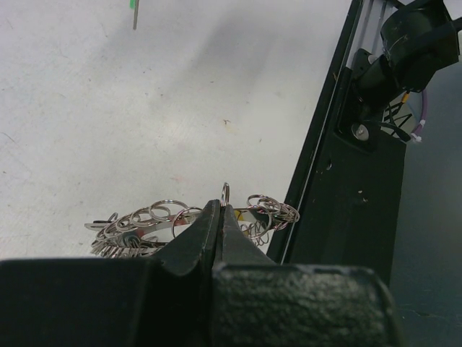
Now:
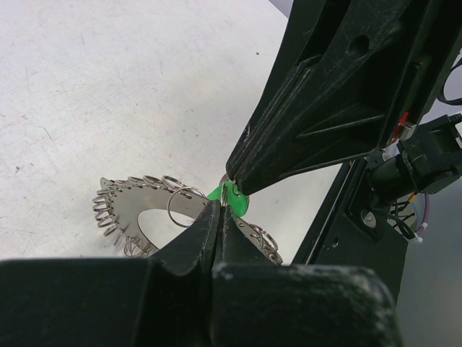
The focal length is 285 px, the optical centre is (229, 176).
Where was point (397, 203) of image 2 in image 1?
[390, 107]
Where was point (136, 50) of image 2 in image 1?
[72, 18]
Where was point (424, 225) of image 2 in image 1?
[422, 122]
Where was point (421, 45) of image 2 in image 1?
moved
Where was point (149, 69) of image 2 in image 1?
[92, 35]
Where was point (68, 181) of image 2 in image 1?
[46, 178]
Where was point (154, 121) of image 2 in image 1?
[113, 93]
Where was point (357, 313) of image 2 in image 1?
on the gripper
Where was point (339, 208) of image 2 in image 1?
[328, 129]
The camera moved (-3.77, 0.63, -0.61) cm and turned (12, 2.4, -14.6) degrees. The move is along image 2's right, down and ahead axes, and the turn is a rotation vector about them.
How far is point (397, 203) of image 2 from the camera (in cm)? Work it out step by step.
Match in image 1: (390, 107)
Lens distortion: small
With the camera's turn undone = (390, 107) rotated by (-12, -2.4, 14.6) degrees = (377, 208)
Shift in x = 377 - 397 = -20 px
Pixels from centre = 377 - 229 = 148 px
Depth = (focal length * move right - pixels from centre * move ahead) / shift = (285 * (-3.77) - 148 * (-0.61)) / (-20) = (-1074.45 - (-90.28)) / (-20) = -984.17 / (-20) = 49.2 cm
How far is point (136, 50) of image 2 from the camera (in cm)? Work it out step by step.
Match in image 1: (72, 18)
Lens distortion: small
With the camera's turn undone = (72, 18) rotated by (-12, -2.4, 14.6) degrees = (107, 54)
Shift in x = 107 - 136 = -29 px
Pixels from centre = 107 - 229 = -122 px
Depth = (focal length * move right - pixels from centre * move ahead) / shift = (285 * (-3.77) - (-122) * (-0.61)) / (-29) = (-1074.45 - 74.42) / (-29) = -1148.87 / (-29) = 39.6 cm
